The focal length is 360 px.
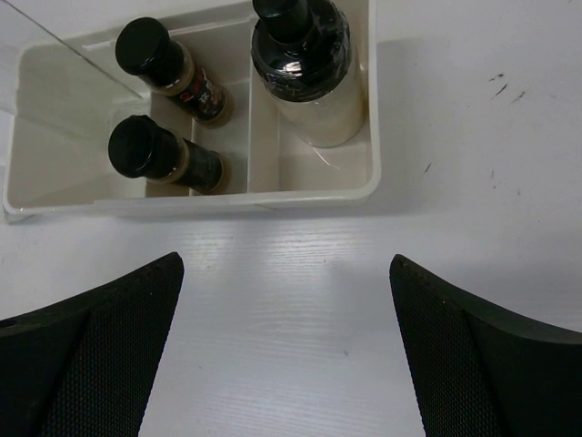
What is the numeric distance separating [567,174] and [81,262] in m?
0.44

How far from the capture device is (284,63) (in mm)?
196

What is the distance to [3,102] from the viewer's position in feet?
1.02

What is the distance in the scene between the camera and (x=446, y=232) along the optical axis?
0.27 m

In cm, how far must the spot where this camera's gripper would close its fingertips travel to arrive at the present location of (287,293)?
16.2

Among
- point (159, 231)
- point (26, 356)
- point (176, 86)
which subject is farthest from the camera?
point (159, 231)

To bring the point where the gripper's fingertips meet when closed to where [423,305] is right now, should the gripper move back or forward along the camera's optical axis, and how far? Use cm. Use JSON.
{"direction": "back", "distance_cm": 4.1}

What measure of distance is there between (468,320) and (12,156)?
1.138ft

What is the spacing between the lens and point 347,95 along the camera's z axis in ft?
0.76

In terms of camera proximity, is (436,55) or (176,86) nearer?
(176,86)

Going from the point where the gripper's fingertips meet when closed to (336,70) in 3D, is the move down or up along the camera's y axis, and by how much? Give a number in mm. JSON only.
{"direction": "up", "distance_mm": 101}

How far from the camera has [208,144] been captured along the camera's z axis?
13.18 inches

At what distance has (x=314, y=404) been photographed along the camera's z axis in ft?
0.94

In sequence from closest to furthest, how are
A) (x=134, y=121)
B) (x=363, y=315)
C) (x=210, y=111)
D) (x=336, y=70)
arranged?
(x=336, y=70), (x=134, y=121), (x=363, y=315), (x=210, y=111)

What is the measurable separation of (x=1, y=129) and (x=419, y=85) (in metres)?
0.47

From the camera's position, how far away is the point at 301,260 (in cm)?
30.3

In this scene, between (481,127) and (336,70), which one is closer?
(336,70)

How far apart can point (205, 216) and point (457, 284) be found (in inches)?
8.76

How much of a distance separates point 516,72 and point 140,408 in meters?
0.32

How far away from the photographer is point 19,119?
29.1 centimetres

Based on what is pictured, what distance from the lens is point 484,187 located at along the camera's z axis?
271 mm

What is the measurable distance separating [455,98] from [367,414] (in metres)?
0.26

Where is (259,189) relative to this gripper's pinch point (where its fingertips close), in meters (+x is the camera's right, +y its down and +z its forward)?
(-0.024, -0.038, 0.117)

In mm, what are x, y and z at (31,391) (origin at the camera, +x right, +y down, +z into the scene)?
(-50, 33, 66)

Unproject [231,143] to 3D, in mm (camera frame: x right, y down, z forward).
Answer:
(-62, -67, 329)

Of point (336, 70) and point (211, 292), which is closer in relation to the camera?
point (336, 70)

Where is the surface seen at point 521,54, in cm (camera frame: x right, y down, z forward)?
(17.3, -12.5, 27.4)
